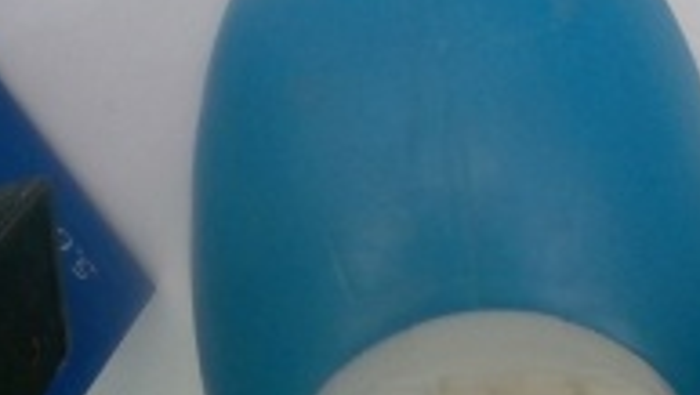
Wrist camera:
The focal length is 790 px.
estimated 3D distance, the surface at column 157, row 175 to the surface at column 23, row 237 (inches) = 6
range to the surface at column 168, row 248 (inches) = 10
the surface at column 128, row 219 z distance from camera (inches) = 10
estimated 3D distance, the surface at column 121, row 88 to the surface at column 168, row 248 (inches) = 2
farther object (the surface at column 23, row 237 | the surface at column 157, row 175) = surface at column 157, row 175
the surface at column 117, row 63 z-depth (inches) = 9
